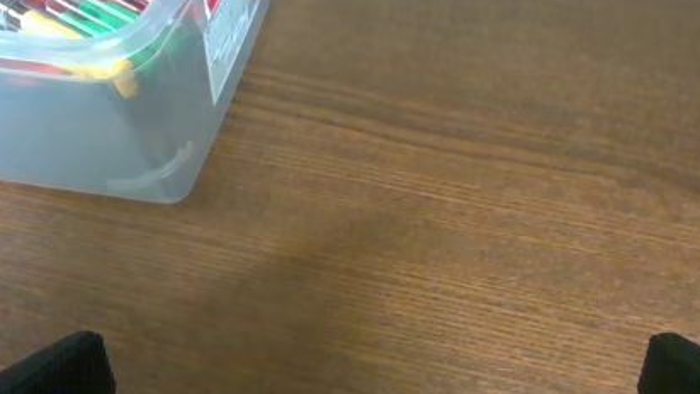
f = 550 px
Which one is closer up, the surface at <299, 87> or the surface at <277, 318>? The surface at <277, 318>.
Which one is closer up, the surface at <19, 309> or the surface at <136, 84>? The surface at <136, 84>.
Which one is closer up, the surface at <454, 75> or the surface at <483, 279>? The surface at <483, 279>.
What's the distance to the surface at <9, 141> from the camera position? Around 21.5 cm.
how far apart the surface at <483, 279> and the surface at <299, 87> Around 13.3 cm.
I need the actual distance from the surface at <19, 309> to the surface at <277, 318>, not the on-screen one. Around 9.8 cm.
